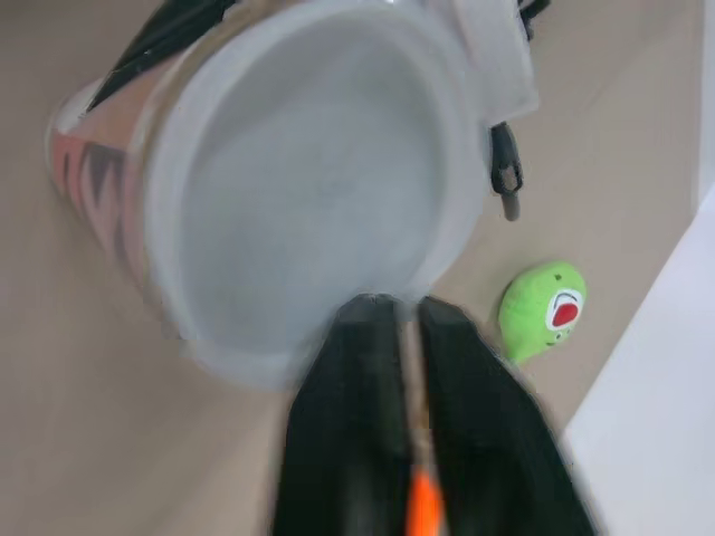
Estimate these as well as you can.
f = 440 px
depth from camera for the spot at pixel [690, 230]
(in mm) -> approximately 698 mm
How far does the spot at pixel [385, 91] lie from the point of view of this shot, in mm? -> approximately 85 mm
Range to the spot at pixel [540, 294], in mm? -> approximately 399 mm
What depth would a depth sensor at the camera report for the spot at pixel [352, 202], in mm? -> approximately 95 mm
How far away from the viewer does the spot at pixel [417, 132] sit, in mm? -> approximately 95 mm
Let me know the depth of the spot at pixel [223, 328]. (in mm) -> approximately 81 mm
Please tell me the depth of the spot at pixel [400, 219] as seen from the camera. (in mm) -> approximately 101 mm
